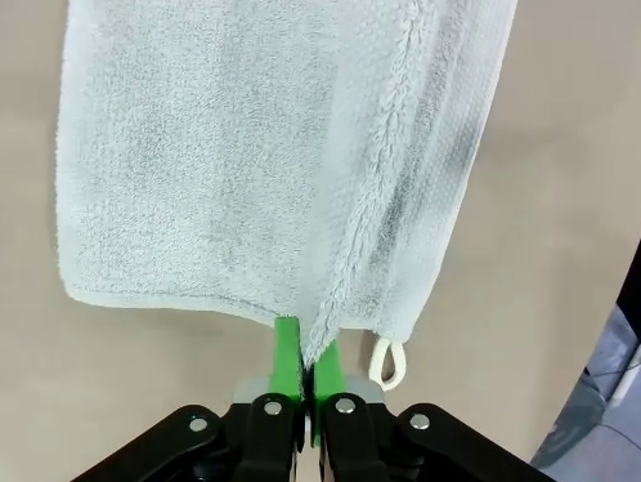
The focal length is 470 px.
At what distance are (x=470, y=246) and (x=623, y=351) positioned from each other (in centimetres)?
167.8

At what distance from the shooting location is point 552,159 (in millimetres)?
189

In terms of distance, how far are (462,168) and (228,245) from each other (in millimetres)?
96

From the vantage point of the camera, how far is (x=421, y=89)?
148 mm

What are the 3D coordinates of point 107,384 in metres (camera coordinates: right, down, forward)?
(-0.110, 0.076, 0.219)

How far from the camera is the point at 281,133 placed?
0.552ft

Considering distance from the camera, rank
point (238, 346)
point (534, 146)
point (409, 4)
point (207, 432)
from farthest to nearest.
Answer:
point (238, 346) > point (534, 146) > point (409, 4) > point (207, 432)

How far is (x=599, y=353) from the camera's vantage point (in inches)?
56.24

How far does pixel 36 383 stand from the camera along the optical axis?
0.711 feet

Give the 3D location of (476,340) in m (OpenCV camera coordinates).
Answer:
(0.079, 0.050, 0.224)

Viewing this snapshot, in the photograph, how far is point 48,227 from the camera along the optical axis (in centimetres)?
18.2

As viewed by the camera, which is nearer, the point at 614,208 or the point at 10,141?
the point at 10,141

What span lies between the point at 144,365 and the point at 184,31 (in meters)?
0.156

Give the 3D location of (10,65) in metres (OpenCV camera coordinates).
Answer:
(-0.126, -0.073, 0.153)

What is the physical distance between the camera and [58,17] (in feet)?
0.486

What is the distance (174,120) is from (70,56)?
48mm

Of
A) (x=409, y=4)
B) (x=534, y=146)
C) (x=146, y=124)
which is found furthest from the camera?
(x=534, y=146)

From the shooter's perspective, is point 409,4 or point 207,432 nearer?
point 207,432

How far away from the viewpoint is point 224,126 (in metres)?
0.166

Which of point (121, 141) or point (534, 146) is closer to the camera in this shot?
point (121, 141)

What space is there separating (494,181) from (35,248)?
0.678ft

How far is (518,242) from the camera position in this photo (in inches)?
8.02

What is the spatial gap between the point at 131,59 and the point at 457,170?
126 millimetres
